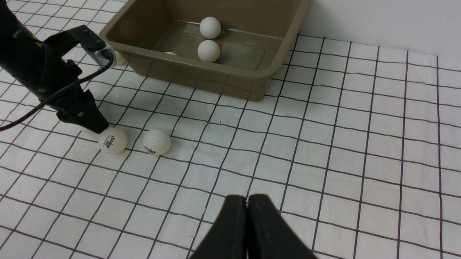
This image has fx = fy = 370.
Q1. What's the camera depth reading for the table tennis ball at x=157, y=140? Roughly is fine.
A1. 21in.

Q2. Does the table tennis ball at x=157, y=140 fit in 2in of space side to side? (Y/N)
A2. Y.

